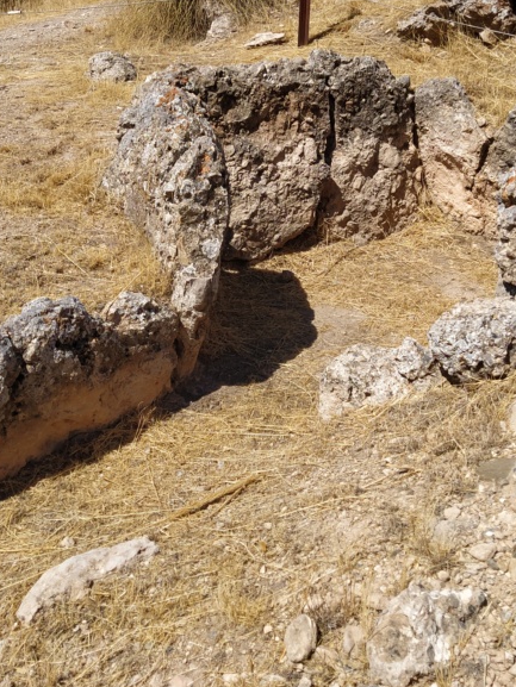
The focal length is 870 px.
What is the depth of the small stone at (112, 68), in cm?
625.4
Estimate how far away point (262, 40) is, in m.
6.758
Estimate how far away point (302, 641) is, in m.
2.160
